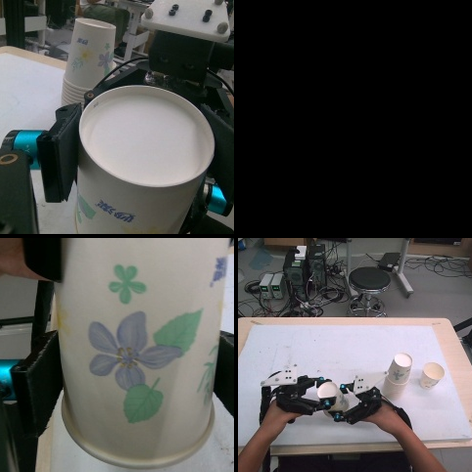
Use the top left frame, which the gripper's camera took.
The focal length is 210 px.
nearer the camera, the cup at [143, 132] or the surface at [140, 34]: The cup at [143, 132]
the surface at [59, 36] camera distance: 326.0 cm
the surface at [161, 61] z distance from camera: 15.1 cm
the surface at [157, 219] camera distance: 7.7 cm
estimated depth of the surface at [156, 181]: 7.1 cm
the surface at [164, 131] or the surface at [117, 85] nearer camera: The surface at [164, 131]
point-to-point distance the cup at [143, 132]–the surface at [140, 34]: 295.3 cm
